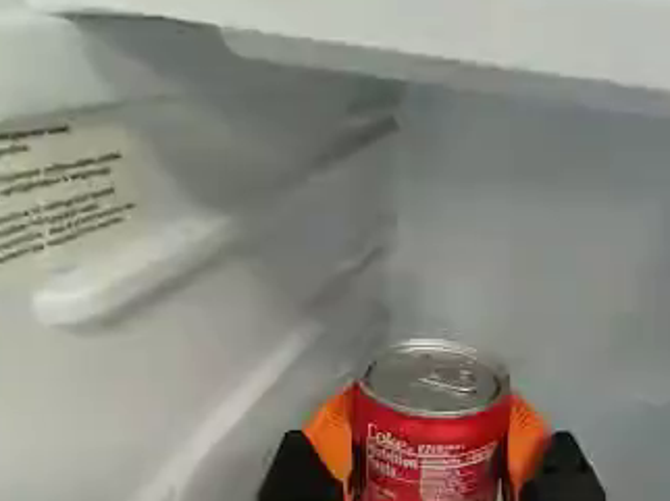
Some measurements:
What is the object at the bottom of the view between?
The red can is between the two orange and black gripper fingers.
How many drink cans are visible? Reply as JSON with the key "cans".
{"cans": 1}
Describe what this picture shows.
A gripper with orange and black fingers holds a red drink can inside what looks like an empty white fridge, with a printed label on the left wall.
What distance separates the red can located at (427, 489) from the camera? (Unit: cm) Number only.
15.6
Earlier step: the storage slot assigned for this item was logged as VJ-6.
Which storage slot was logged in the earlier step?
The logged storage slot was VJ-6.
